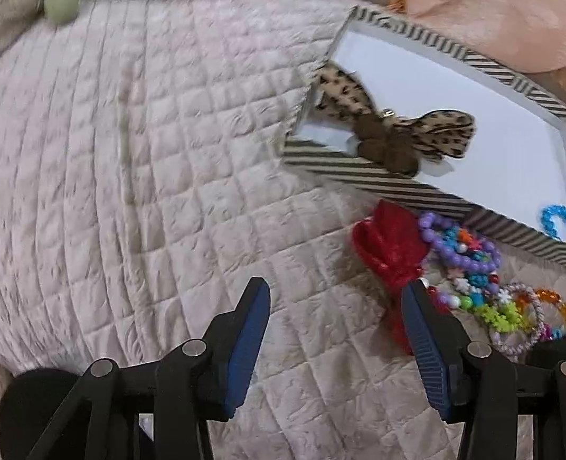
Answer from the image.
The point at (x=160, y=267) lies at roughly 20 cm from the camera.
The estimated depth of the point at (x=68, y=299) from the camera is 19 cm.
Between the point at (x=187, y=148) and the point at (x=530, y=41), the more distant from the lens is the point at (x=530, y=41).
The range from the camera to the point at (x=552, y=311) is 21 cm.
The distance from the point at (x=190, y=133) to the point at (x=548, y=302) is 34 cm.
